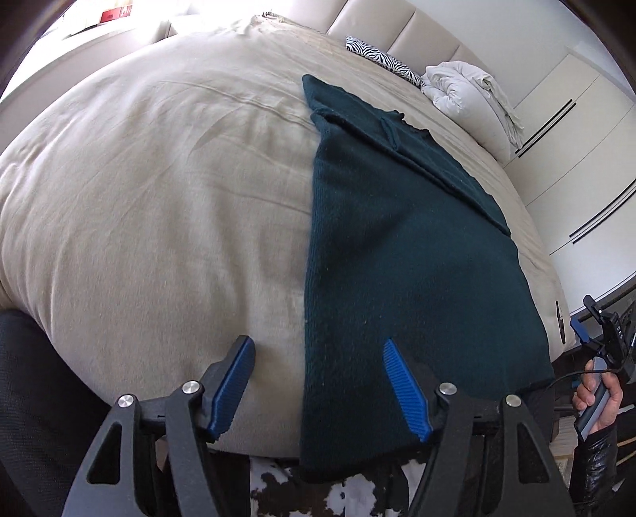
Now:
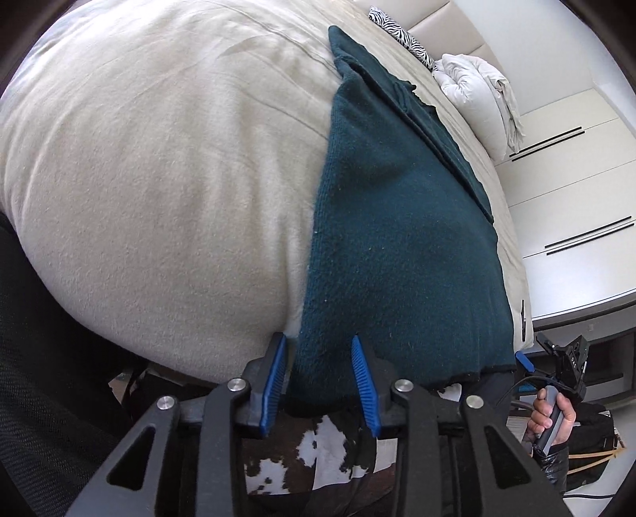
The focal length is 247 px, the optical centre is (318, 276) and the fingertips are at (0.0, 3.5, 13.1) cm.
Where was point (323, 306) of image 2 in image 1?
[321, 389]
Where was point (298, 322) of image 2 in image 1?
[300, 407]
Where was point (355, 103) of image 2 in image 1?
[336, 162]
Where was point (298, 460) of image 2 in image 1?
[326, 510]
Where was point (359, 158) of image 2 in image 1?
[347, 226]
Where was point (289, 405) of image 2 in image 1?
[300, 472]
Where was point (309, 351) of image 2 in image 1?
[313, 430]
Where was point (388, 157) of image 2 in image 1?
[381, 210]
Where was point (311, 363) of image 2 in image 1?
[316, 439]
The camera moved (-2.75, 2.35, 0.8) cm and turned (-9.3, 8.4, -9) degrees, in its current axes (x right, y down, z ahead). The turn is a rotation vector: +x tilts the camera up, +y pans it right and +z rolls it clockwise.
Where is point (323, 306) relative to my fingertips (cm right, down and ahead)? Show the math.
In image 1: (321, 389)
Lens distortion: small
Corrected for the turn = (321, 389) rotated by (9.3, -8.4, 9) degrees = (272, 341)
Shift in x = 272 - 323 = -51 px
Pixels from centre = 272 - 318 = -46 px
Depth = (focal length × move right - pixels from centre × move ahead) / shift = (247 × (-2.75) - (-46) × 0.8) / (-51) = (-679.25 - (-36.8)) / (-51) = -642.45 / (-51) = 12.6 cm
Right of the camera = (x - centre x) × depth / focal length = (323 - 318) × 12.6 / 247 = 0.3 cm
Down from the camera = (y - centre y) × depth / focal length = (306 - 276) × 12.6 / 247 = 1.5 cm
Offset = (right, down, depth) - fingertips = (0.3, 1.5, 12.6) - (0.0, 3.5, 13.1) = (0.3, -2.0, -0.5) cm
Between the fingers? no
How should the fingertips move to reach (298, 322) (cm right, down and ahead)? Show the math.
In image 1: (300, 407)
Lens distortion: noticeable, but triangulation still works here
Corrected for the turn = (300, 407) rotated by (9.3, -8.4, 9) degrees = (249, 355)
Shift in x = 249 - 298 = -49 px
Pixels from centre = 249 - 318 = -69 px
Depth = (focal length × move right - pixels from centre × move ahead) / shift = (247 × (-2.75) - (-69) × 0.8) / (-49) = (-679.25 - (-55.2)) / (-49) = -624.05 / (-49) = 12.7 cm
Right of the camera = (x - centre x) × depth / focal length = (298 - 318) × 12.7 / 247 = -1.0 cm
Down from the camera = (y - centre y) × depth / focal length = (322 - 276) × 12.7 / 247 = 2.4 cm
Offset = (right, down, depth) - fingertips = (-1.0, 2.4, 12.7) - (0.0, 3.5, 13.1) = (-1.0, -1.1, -0.4) cm
Between the fingers? maybe
